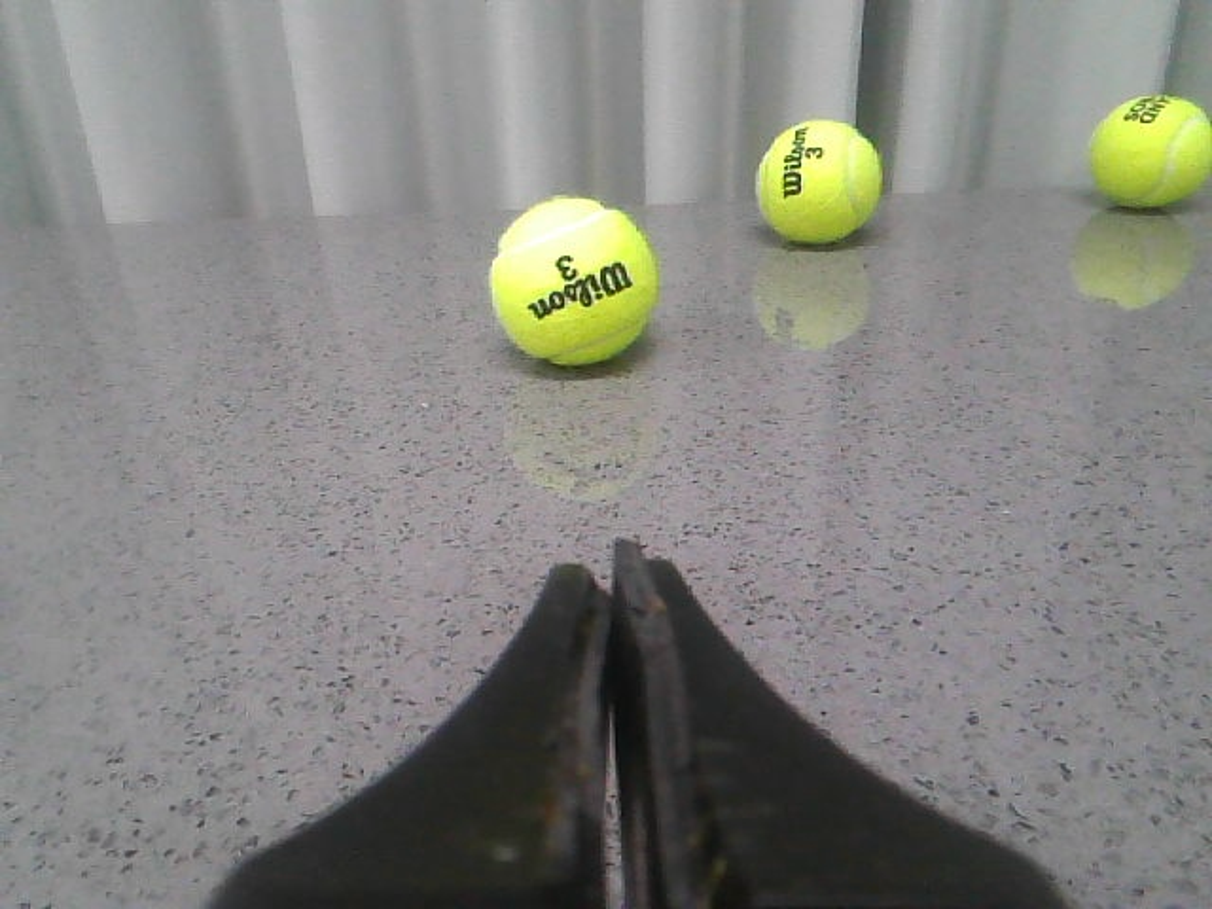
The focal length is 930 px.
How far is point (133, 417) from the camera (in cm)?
36.5
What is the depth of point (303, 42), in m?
0.607
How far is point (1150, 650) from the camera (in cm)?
22.1
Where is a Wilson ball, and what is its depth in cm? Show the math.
Location: (572, 281)
Endpoints: (550, 363), (598, 203)
Apparent size = √((598 − 550)² + (363 − 203)²) = 167 px
Real size ≈ 6.6 cm
Depth = focal length × real size / apparent size = 930 × 6.6 / 167 = 36.8 cm
